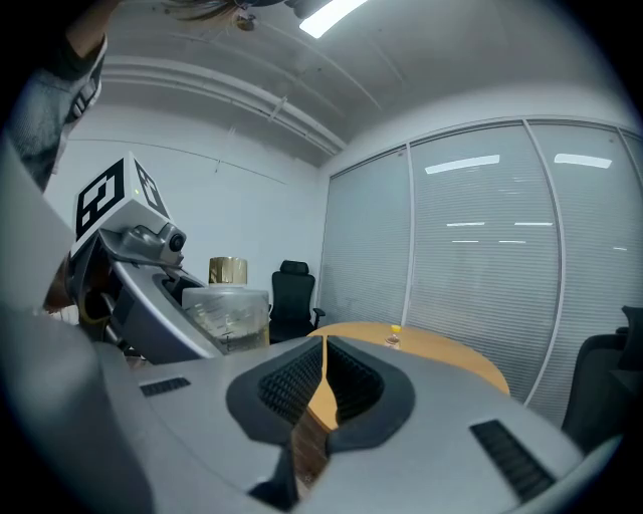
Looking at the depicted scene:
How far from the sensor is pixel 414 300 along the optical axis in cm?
104.2

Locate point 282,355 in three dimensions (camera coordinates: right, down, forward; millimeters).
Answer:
(-22, 52, 74)

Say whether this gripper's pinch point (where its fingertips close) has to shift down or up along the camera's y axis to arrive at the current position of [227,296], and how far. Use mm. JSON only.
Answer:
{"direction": "up", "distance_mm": 29}

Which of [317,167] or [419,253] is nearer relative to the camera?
[419,253]

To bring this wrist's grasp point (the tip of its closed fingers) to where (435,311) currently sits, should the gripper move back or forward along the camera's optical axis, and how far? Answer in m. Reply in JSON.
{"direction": "forward", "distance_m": 0.803}

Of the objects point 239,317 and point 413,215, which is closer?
point 239,317

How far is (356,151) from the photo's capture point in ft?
5.284

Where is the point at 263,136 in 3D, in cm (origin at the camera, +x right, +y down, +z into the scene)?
(-76.7, -160.9, 155.9)

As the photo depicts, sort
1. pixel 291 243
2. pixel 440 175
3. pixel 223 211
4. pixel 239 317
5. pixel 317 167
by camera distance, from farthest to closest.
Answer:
pixel 317 167, pixel 291 243, pixel 223 211, pixel 440 175, pixel 239 317

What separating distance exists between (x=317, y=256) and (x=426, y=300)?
4.324 ft

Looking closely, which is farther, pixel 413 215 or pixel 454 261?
pixel 413 215

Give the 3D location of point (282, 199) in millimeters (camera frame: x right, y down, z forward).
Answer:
(-507, -771, 1792)

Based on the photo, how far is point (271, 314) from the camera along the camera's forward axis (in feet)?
5.484

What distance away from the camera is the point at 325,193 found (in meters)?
1.964

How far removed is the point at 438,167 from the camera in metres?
0.936

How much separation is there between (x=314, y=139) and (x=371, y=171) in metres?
0.860

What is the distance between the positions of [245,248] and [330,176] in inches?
56.19

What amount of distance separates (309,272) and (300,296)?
0.363 metres

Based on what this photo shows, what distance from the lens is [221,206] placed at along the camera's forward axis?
1378 millimetres

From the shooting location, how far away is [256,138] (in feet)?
4.956

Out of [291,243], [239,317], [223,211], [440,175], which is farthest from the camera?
[291,243]

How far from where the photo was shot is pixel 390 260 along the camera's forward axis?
4.042 ft

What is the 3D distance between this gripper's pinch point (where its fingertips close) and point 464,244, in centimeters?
119.9

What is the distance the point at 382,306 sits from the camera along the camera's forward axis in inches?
48.83

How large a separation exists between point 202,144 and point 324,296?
89.28 inches

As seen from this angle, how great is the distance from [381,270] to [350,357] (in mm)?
1304

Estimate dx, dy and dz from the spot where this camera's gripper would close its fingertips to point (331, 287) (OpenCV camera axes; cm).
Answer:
(9.6, 25.8, 162.5)
